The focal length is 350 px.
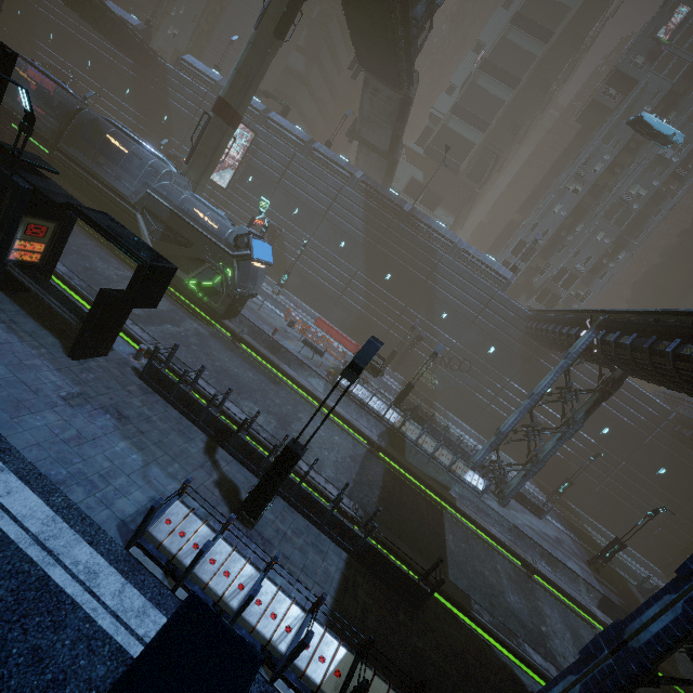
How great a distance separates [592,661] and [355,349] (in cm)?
2420

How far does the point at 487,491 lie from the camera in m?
21.7

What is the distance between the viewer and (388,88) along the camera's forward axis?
30812 millimetres

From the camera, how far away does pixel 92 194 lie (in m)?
20.2

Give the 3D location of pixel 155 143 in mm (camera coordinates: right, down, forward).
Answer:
(-21028, -22339, 38125)

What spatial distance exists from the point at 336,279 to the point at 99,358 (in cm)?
2645

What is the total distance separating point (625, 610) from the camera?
1886 cm

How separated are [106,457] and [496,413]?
32285mm

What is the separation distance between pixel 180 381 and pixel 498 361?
29.5 meters

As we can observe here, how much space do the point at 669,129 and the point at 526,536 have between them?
34.1m

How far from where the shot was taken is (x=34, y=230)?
10.3 metres

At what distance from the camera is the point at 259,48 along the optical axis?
21.7 meters

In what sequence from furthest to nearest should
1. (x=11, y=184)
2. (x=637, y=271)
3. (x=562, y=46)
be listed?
1. (x=637, y=271)
2. (x=562, y=46)
3. (x=11, y=184)

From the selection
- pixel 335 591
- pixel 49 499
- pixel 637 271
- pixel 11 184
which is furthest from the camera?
pixel 637 271

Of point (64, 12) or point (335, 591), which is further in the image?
point (64, 12)

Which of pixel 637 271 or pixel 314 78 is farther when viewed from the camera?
pixel 637 271

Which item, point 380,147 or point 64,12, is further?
point 64,12

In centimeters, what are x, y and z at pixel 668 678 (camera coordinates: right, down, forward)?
(675, 696, 726)

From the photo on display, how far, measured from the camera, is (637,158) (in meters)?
41.4

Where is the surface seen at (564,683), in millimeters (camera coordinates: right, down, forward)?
(5190, 8023, 8242)

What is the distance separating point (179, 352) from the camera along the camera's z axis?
15859mm

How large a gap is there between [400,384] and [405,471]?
13.2 m

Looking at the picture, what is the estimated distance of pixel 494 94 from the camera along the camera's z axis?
1779 inches
